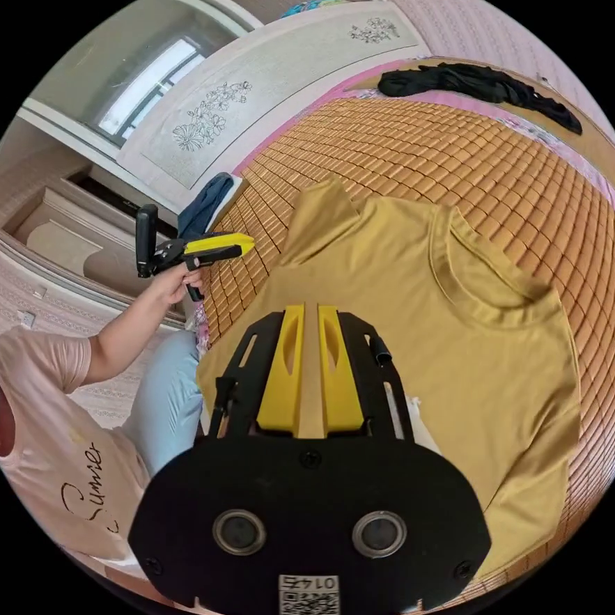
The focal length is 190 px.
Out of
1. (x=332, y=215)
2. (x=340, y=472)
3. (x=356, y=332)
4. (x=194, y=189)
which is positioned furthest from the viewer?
(x=194, y=189)

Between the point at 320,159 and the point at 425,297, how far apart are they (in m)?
0.388

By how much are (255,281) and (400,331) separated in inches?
9.89

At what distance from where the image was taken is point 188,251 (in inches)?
10.06

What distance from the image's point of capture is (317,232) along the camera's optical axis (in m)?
0.298

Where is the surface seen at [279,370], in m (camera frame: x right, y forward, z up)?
(-0.011, 0.077, -0.026)

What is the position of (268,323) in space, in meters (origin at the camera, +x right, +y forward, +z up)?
(-0.020, 0.100, -0.008)

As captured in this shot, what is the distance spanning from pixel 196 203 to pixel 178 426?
2.029 ft

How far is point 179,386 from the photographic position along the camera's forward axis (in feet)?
1.209

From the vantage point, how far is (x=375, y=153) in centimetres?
29.1

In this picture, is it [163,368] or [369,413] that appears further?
[163,368]

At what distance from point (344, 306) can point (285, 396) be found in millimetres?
180

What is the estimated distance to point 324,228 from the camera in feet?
0.957

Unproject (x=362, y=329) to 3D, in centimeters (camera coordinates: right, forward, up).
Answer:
(2.7, 9.4, -1.1)

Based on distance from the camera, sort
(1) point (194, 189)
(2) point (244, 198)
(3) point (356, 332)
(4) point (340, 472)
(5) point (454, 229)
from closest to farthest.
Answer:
(4) point (340, 472)
(3) point (356, 332)
(5) point (454, 229)
(2) point (244, 198)
(1) point (194, 189)

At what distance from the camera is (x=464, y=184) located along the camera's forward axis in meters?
0.188

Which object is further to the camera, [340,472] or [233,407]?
[233,407]

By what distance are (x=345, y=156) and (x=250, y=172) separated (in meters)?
0.407

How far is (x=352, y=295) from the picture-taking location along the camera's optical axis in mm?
234

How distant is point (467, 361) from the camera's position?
14.8cm

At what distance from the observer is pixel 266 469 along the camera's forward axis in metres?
0.041

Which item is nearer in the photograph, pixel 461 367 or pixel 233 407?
pixel 233 407

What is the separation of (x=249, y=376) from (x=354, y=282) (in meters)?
0.193
